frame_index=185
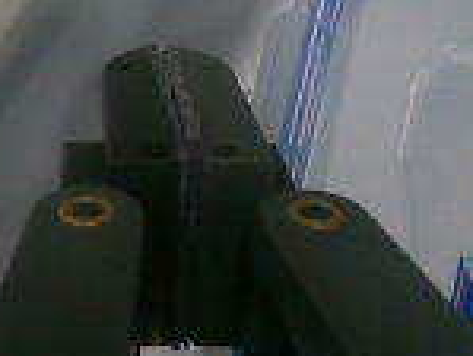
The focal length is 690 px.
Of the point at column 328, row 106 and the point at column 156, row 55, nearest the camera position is the point at column 156, row 55.
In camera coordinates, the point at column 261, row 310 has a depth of 82 mm.
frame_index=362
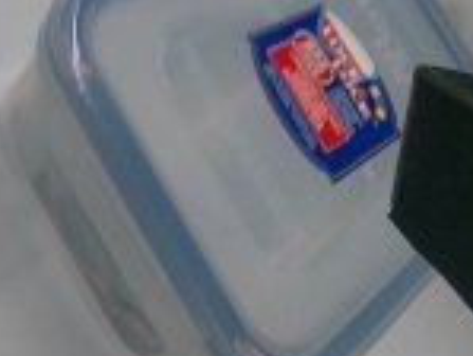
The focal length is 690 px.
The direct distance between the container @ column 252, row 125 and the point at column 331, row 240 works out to 28 mm.
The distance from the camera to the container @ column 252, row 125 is 142 mm.
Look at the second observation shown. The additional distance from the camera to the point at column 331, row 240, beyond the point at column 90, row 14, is 20 mm.
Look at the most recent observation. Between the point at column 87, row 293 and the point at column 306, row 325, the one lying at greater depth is the point at column 87, row 293.
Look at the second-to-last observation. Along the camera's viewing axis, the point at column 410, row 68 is 145 mm out.
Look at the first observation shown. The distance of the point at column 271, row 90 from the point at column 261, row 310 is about 70 mm.
